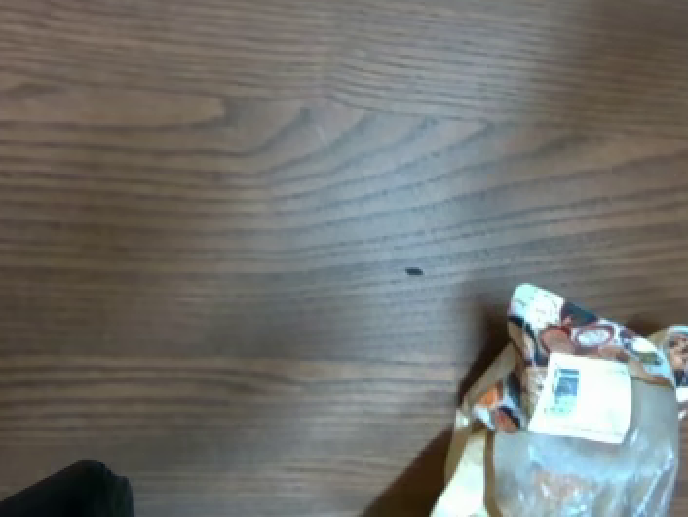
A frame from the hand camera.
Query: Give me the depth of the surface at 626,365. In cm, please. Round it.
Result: Roughly 28 cm from the viewpoint.
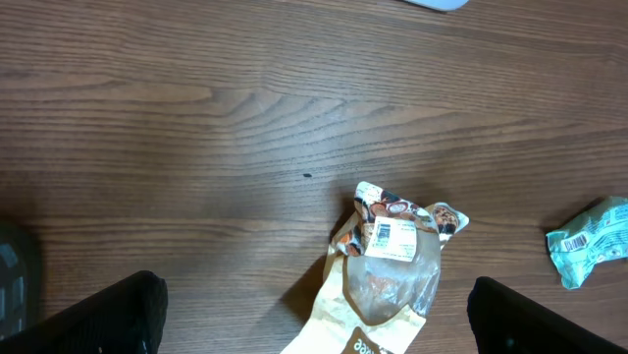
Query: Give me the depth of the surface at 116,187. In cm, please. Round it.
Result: Roughly 28 cm from the viewpoint.
